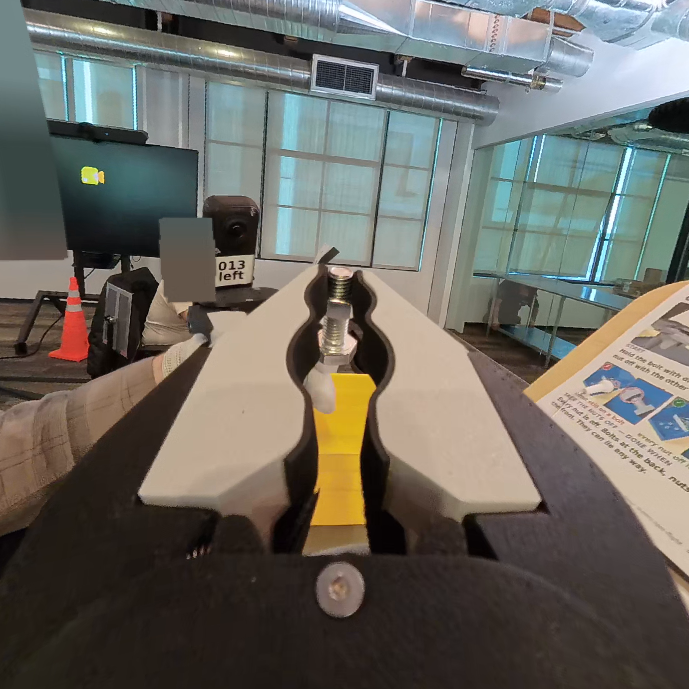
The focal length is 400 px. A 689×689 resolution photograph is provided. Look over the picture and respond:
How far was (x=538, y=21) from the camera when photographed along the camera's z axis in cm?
299.2

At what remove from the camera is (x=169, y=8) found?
263.7 cm

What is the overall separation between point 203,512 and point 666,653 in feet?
0.20

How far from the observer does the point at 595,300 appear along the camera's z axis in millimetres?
3813

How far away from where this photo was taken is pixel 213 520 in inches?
2.50

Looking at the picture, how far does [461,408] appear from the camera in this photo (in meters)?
0.08

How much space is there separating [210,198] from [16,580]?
304 millimetres

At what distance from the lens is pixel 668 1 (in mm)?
2205

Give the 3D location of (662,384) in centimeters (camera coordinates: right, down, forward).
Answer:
(23.9, 2.8, 31.0)

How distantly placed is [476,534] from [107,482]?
5.9 cm

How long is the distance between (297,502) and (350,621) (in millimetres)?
30

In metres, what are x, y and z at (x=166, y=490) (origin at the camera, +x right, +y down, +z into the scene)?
(-0.029, 0.023, 0.066)

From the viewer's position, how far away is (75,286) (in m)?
3.40

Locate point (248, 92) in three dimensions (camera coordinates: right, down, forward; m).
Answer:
(-1.158, -3.024, 4.562)

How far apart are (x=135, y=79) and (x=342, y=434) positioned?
515.5 cm

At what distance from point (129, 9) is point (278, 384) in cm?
538.0

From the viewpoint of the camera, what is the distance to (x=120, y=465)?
69 millimetres

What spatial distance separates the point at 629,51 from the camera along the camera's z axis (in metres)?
2.83
